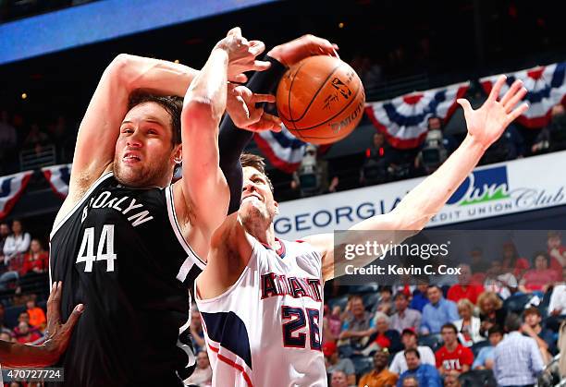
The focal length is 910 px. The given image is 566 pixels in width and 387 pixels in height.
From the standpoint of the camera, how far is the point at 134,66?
362cm

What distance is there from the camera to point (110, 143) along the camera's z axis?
363 cm

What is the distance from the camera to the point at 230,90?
3.60 metres

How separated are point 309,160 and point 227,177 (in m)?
8.93

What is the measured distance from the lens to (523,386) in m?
7.66

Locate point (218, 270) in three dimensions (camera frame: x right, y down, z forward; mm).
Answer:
(-317, 379, 4500)

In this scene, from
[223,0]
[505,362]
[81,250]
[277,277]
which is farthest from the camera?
[223,0]

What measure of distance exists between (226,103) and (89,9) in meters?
13.0

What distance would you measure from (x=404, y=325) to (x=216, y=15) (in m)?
7.80

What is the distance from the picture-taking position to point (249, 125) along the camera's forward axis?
11.9 ft

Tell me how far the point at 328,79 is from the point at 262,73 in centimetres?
29

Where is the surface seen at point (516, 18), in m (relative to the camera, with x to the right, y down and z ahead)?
(4.03, -3.03, 15.76)

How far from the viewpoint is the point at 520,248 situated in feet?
32.6

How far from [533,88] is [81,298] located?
9619 millimetres

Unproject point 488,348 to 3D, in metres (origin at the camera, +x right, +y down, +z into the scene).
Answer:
(1.83, 1.38, 8.13)

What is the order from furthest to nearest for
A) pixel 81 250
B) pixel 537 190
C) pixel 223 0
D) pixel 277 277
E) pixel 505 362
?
1. pixel 223 0
2. pixel 537 190
3. pixel 505 362
4. pixel 277 277
5. pixel 81 250

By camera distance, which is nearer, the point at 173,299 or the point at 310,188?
the point at 173,299

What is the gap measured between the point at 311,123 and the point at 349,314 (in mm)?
6135

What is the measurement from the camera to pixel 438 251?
11.1 meters

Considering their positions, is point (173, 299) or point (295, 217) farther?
point (295, 217)

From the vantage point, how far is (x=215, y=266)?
4.50m

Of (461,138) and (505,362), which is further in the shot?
(461,138)

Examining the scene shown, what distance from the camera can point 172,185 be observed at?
138 inches
